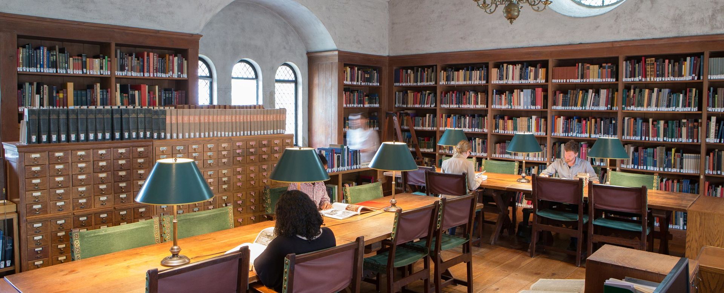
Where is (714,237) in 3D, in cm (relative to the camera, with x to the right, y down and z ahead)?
(295, 76, 440)

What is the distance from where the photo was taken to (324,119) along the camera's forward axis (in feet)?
29.4

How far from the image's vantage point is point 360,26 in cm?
898

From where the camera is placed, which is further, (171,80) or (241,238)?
(171,80)

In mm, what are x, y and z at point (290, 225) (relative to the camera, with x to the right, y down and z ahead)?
(-384, 427, 2836)

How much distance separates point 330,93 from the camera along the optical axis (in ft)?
28.8

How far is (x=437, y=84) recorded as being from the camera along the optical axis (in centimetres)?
888

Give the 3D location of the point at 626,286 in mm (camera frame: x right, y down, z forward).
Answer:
(1105, 586, 2188)

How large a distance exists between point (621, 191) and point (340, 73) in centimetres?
497

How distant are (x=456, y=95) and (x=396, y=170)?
4797mm

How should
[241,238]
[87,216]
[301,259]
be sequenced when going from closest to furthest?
[301,259], [241,238], [87,216]

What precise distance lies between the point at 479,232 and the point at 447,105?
317cm

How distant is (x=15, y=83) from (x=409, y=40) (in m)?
6.02

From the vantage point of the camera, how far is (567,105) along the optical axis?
7.50m

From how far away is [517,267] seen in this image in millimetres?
5301

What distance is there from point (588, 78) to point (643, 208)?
3.00 meters

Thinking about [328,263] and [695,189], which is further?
[695,189]

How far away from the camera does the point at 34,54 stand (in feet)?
17.4

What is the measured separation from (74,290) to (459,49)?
7.09m

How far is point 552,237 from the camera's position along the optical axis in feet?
20.7

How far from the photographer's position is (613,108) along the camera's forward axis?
280 inches

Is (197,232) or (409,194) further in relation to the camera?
(409,194)

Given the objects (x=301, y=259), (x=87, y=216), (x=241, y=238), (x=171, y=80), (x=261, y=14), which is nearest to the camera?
(x=301, y=259)
